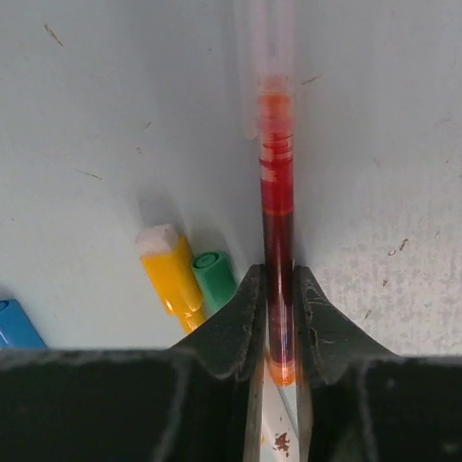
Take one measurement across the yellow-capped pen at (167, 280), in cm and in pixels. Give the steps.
Actual size ≈ 1.3 cm
Endpoints: (154, 287), (191, 269)
Size in pixels = √((191 - 154)² + (287 - 269)²) = 41 px
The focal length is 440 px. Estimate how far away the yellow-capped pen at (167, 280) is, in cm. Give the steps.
Distance = focal length × actual size / size in pixels = 440 × 1.3 / 41 = 14.0 cm
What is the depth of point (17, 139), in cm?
13.1
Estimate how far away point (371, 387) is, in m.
0.033
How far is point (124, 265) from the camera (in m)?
0.154
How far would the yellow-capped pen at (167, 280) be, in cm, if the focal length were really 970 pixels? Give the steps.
Distance = focal length × actual size / size in pixels = 970 × 1.3 / 41 = 30.8 cm
